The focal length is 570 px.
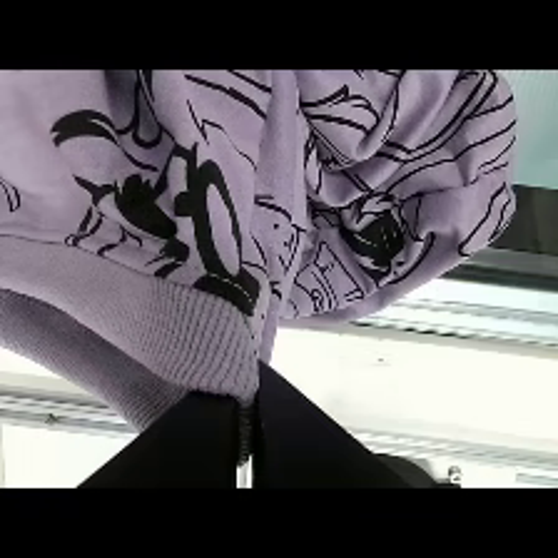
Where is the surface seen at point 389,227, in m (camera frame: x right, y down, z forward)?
(0.089, -0.049, 0.343)

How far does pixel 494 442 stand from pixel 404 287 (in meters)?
0.236

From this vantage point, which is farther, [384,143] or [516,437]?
[516,437]

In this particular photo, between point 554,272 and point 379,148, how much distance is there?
20.8cm

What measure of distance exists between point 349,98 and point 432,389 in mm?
299

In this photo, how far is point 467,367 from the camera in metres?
0.473

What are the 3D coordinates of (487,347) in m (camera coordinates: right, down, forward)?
(0.198, 0.031, 0.462)

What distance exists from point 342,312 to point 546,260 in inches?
6.82

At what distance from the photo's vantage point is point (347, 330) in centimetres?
45.9

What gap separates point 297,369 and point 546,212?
0.221 m

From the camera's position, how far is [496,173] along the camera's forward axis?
1.040 ft

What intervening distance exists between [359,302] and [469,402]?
19.1 centimetres

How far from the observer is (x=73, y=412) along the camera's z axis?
484 millimetres

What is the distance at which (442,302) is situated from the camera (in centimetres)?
44.1

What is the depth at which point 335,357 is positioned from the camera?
474mm

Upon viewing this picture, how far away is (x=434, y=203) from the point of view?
1.047 feet

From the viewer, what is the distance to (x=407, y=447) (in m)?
0.518

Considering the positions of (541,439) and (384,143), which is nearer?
(384,143)

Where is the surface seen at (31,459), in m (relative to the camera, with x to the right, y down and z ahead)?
(-0.184, 0.131, 0.500)

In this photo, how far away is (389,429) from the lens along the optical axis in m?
0.508
